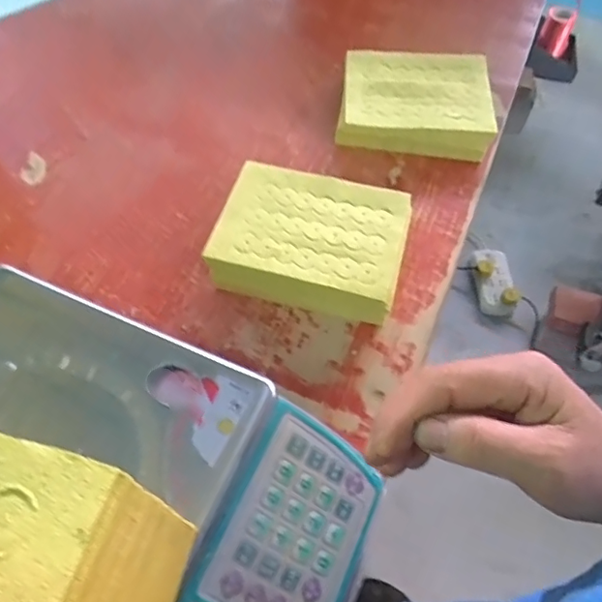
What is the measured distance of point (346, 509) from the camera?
0.368 m

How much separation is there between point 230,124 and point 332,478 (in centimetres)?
41.9

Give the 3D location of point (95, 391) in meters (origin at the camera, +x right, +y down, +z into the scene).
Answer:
(-0.130, 0.057, 0.343)

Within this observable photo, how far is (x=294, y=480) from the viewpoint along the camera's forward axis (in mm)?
356

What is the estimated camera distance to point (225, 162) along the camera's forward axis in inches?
23.14

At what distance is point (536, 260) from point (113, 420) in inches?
59.96

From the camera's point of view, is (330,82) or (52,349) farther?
(330,82)

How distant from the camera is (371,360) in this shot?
18.50 inches

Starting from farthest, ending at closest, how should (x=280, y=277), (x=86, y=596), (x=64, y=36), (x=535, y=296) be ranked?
(x=535, y=296) → (x=64, y=36) → (x=280, y=277) → (x=86, y=596)

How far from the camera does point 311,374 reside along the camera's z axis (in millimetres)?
464

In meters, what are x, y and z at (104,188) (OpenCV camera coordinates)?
(-0.203, -0.116, 0.561)

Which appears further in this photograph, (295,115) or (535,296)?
(535,296)

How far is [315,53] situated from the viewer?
66.0cm

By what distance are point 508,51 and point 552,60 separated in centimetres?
122.5

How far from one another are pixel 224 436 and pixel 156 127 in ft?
1.343

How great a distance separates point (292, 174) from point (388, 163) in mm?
134

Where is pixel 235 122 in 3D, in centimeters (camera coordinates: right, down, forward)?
(-7.4, -20.4, 61.9)

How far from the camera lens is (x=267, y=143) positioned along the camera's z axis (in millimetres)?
602

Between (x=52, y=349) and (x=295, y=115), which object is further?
(x=295, y=115)

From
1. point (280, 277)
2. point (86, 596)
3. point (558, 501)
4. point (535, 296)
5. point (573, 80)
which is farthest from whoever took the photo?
point (573, 80)

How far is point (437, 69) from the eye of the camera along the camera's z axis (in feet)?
1.982

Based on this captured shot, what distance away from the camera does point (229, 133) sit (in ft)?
2.005

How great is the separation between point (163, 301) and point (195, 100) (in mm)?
273
